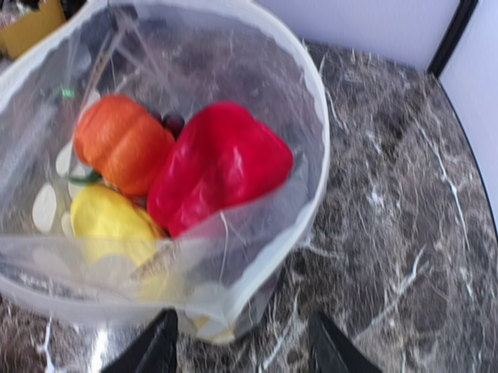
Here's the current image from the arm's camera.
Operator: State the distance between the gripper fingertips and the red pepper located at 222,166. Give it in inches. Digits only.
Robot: 3.0
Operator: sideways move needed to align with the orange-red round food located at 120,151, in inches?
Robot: left 2.8
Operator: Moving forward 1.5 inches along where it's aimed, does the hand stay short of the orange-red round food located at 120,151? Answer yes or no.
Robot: yes
